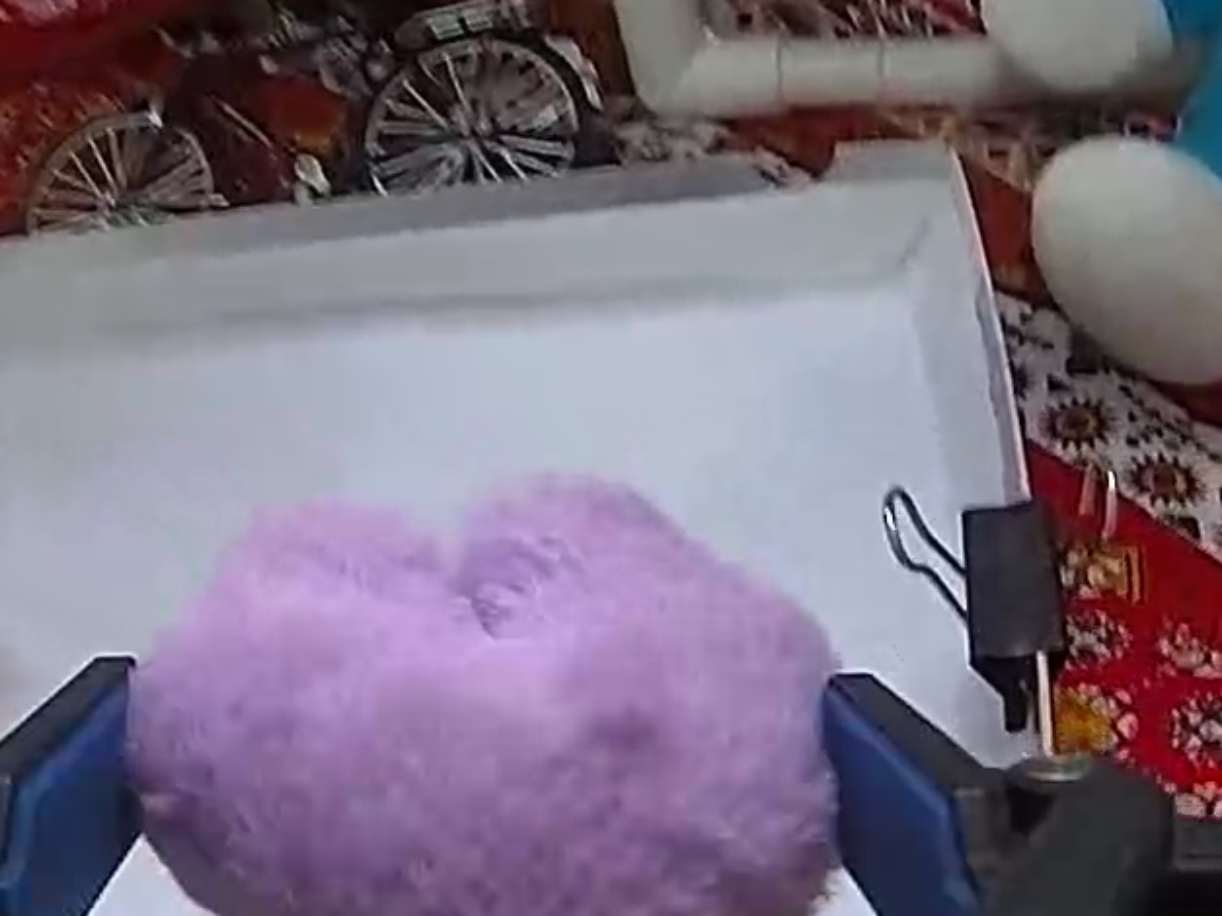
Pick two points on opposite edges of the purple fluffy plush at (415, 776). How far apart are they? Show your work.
Real size ≈ 6.1 cm
Opposite edges: (136, 784), (825, 765)
Apparent size = √((825 - 136)² + (784 - 765)²) = 689 px
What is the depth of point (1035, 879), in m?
0.08
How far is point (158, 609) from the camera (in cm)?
30.2
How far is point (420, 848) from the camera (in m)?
0.11
